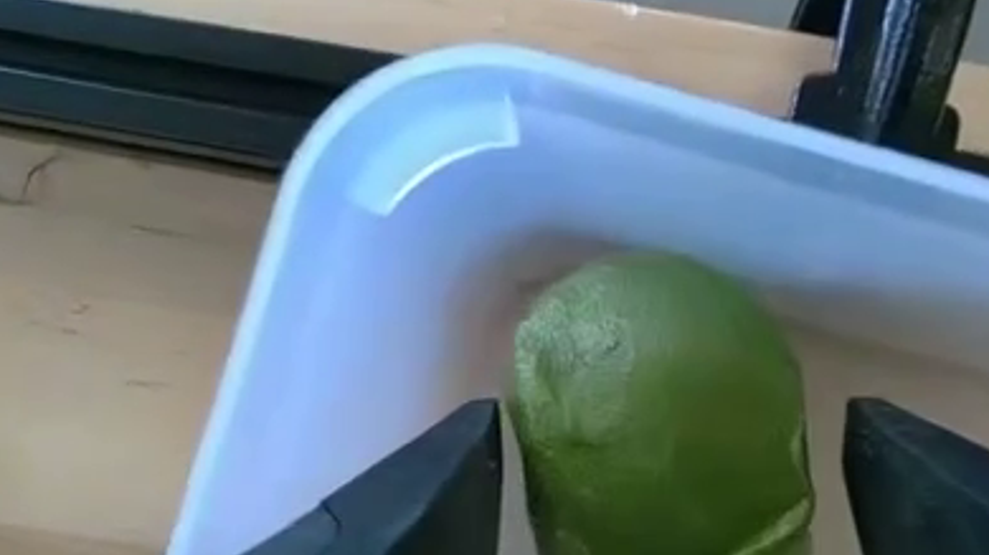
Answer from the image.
What's the planar correction from the current tool axis to the green lime (cm)? Left by 0.5 cm / up by 0.9 cm.
